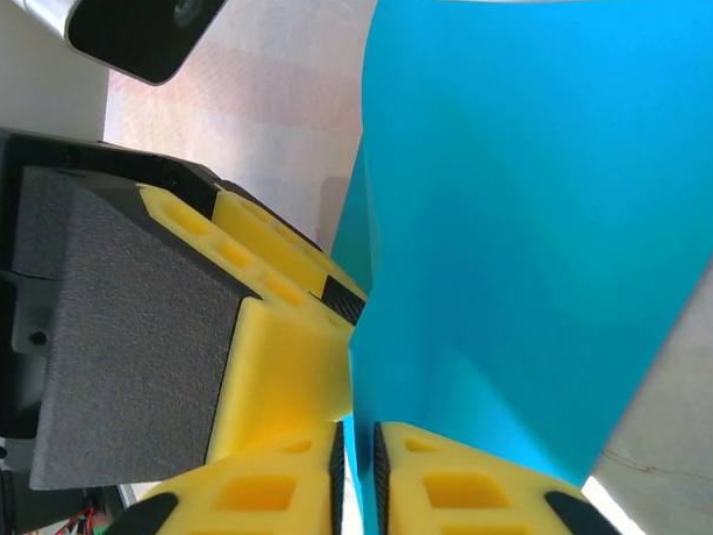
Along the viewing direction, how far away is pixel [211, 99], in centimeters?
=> approx. 21.7cm
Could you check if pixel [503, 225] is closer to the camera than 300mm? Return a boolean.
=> true
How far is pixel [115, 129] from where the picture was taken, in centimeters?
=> approx. 34.4cm
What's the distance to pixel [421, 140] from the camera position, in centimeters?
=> approx. 12.1cm
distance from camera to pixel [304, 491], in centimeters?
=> approx. 6.3cm
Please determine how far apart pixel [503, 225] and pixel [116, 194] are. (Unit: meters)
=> approx. 0.080m
